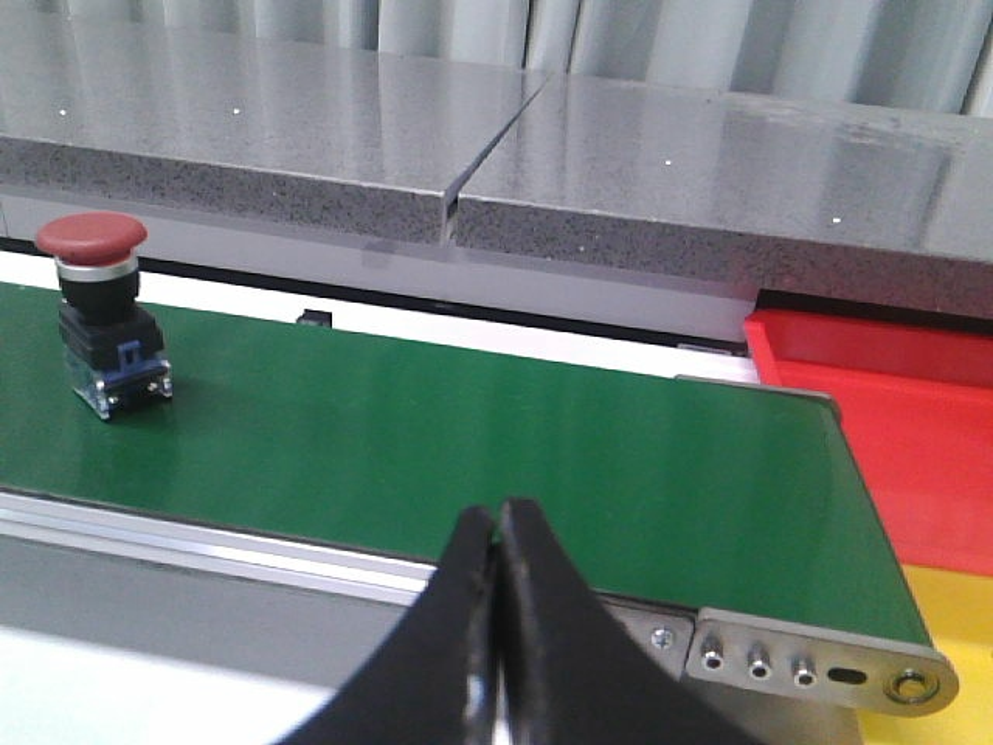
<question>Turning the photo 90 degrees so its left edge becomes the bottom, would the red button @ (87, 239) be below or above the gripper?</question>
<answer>below</answer>
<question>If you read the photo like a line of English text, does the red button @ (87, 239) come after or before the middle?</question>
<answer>before</answer>
